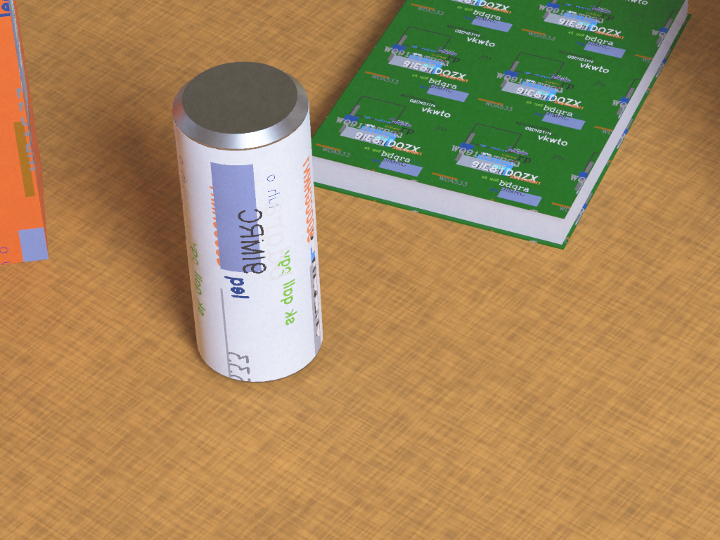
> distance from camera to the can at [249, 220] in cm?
99.2
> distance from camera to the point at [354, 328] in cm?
108.1
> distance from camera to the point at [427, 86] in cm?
117.1
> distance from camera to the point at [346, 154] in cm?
113.7
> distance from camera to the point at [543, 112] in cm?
115.4
